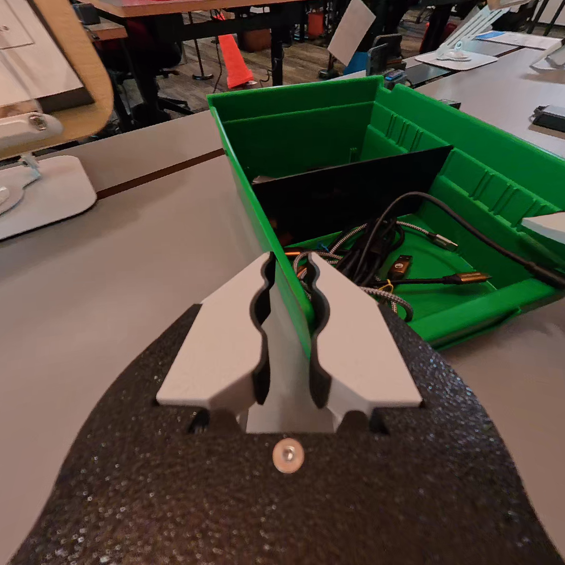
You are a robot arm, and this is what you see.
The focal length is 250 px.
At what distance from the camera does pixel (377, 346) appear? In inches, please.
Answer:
Approx. 3.1in.
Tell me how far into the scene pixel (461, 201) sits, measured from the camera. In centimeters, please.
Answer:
Approx. 23.6cm.
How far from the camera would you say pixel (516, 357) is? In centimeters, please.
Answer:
Approx. 19.3cm.
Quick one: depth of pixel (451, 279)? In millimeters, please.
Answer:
Approx. 210mm.
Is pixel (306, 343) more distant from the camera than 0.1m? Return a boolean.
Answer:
True
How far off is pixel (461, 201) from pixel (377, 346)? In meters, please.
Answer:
Approx. 0.233m.
